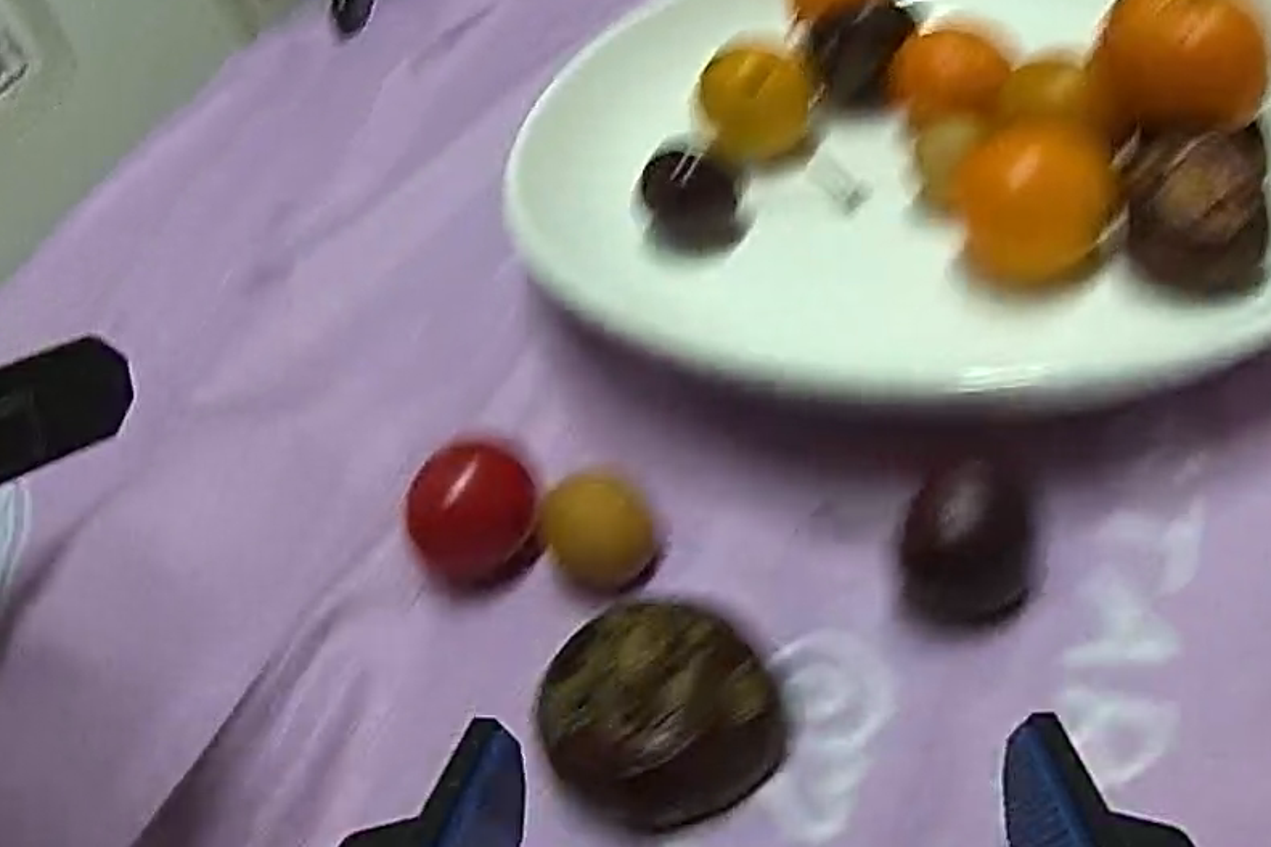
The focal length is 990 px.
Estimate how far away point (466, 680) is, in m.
0.20
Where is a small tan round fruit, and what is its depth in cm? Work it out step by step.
Pixel: (601, 534)
Edge pixels: (552, 555), (648, 507)
Apparent span = sqrt((648 - 552)^2 + (555 - 507)^2) = 107 px
True span: about 2.2 cm
Distance = focal length * true span / apparent span = 990 * 2.2 / 107 = 20.4 cm
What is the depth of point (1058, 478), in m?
0.20
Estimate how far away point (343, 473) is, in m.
0.24
